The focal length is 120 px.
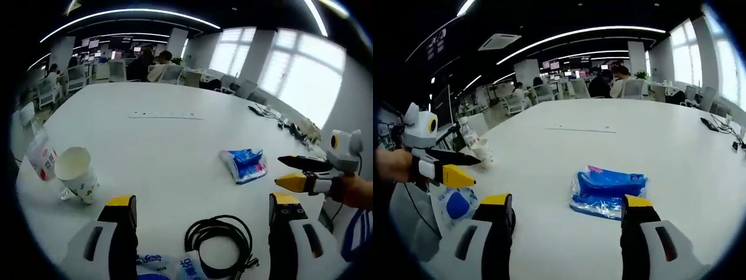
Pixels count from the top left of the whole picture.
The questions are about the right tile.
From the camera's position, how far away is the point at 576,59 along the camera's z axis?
2777mm

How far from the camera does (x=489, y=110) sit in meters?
4.65

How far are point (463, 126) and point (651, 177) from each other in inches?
22.29

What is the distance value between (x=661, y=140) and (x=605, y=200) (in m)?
0.30

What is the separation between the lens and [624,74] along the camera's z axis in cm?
159.0

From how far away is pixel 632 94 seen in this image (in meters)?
1.71

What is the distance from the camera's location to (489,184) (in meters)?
0.28

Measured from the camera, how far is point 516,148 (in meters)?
0.43

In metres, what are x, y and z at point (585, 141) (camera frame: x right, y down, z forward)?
(0.067, -0.003, 0.396)

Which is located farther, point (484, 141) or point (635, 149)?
point (484, 141)

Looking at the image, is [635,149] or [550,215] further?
[635,149]

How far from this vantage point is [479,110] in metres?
4.38

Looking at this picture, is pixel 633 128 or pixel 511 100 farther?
pixel 511 100

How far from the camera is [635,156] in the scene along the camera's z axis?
0.29 meters

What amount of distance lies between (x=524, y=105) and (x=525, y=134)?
2506 millimetres

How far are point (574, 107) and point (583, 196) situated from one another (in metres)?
0.69

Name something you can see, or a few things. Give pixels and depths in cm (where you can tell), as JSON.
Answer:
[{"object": "crumpled blue packet", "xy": [607, 191], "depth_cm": 19.6}, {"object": "white table", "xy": [676, 146]}]

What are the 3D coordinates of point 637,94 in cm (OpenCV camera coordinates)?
(122.5, -81.4, 170.4)
